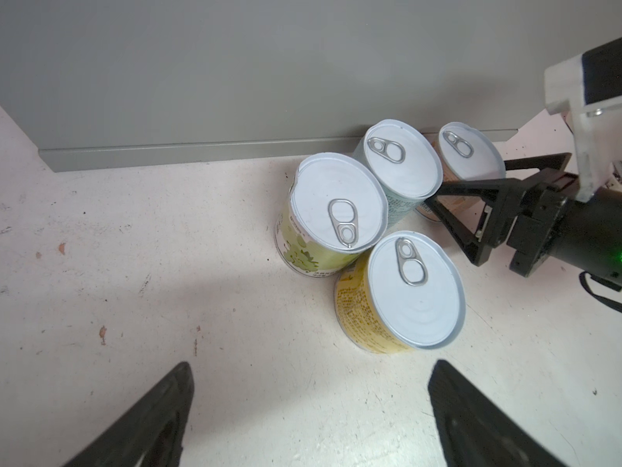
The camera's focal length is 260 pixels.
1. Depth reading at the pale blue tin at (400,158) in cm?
21.8 cm.
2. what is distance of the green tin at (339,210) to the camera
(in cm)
18.2 cm.
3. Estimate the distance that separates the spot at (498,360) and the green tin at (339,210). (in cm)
20.8 cm.
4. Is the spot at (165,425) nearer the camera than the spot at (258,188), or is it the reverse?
The spot at (165,425).
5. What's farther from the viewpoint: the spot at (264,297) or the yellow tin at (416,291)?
The spot at (264,297).
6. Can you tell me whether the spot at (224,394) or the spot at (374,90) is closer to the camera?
The spot at (224,394).
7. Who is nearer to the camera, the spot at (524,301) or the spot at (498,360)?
The spot at (498,360).
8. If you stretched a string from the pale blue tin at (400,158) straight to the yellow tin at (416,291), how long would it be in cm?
10.5 cm.
